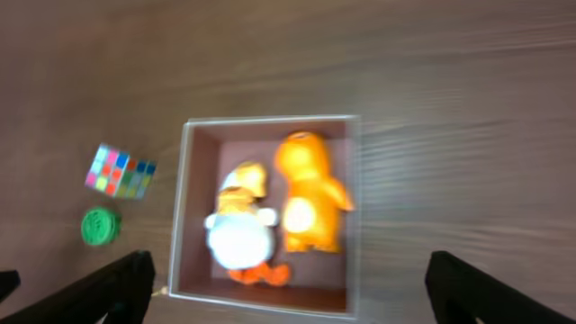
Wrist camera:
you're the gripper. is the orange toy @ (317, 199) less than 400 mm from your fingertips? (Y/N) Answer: Y
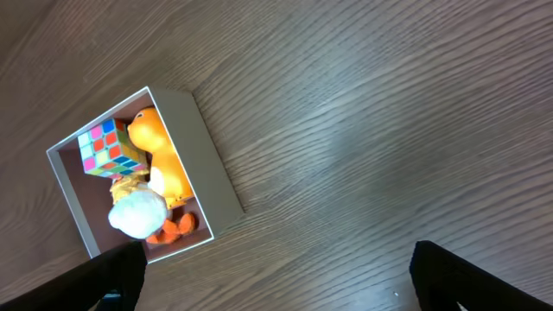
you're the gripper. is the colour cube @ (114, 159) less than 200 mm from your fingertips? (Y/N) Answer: N
